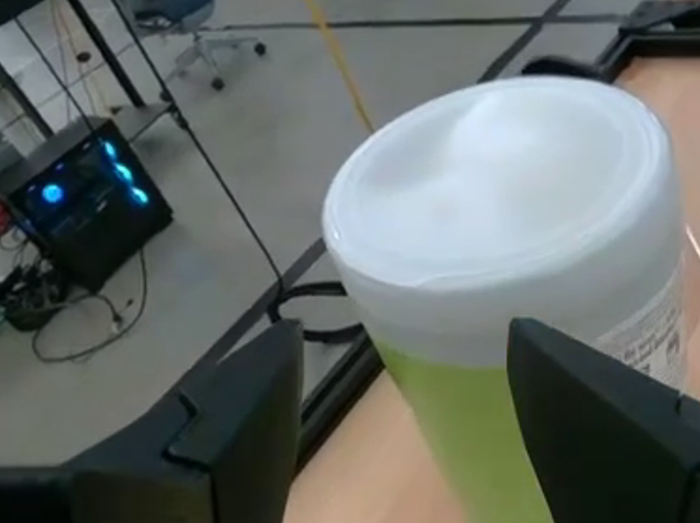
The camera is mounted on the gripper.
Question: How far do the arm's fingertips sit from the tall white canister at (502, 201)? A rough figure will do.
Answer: About 3 inches straight-line.

